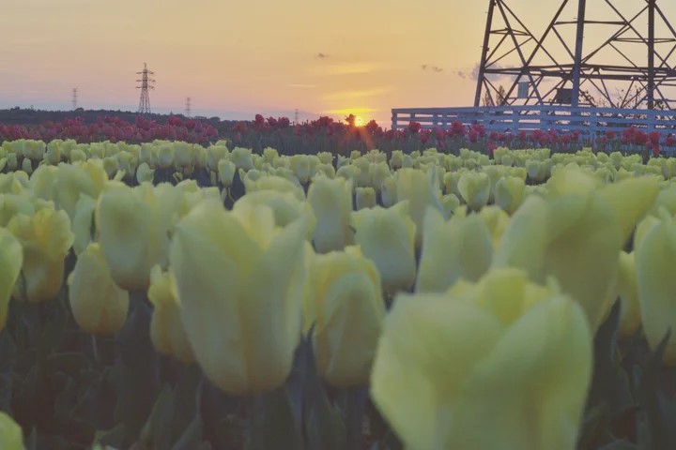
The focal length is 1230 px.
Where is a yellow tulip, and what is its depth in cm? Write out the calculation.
Pixel: (239, 293)
Edges: (217, 202), (254, 393)
Size in the image = sqrt((254 - 217)**2 + (393 - 202)**2) = 195 px
Physical size ~ 6.8 cm
Depth = focal length * physical size / size in the image = 1230 * 6.8 / 195 = 42.9 cm
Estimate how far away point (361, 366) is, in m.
0.476
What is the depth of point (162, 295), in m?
0.522
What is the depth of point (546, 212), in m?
0.411
